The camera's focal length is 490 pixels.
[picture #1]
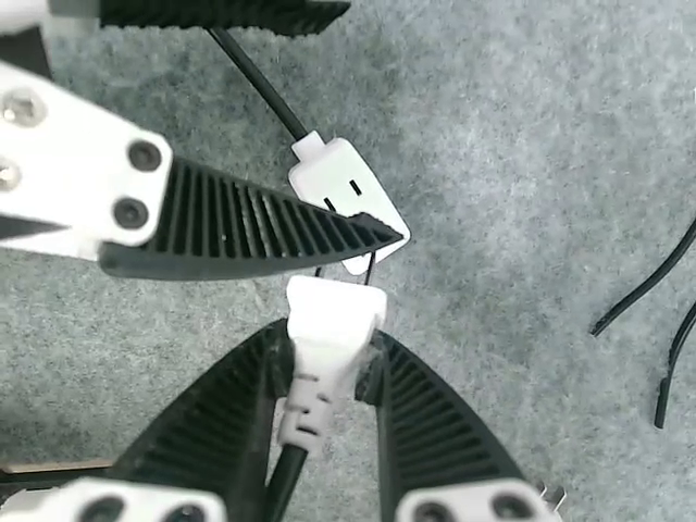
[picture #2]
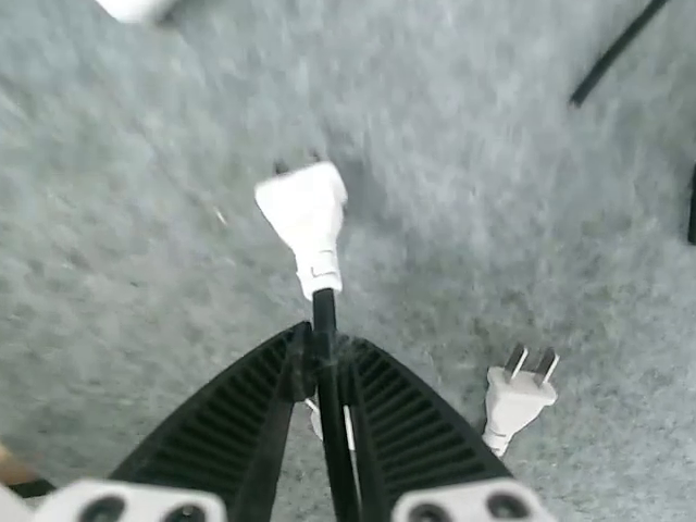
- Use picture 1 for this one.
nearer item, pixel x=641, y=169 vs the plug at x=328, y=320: the plug at x=328, y=320
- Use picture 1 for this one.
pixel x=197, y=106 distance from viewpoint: 19.4 centimeters
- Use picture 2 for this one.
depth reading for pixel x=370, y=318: 17.5 centimeters
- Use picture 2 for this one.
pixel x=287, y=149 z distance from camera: 15.0 centimeters
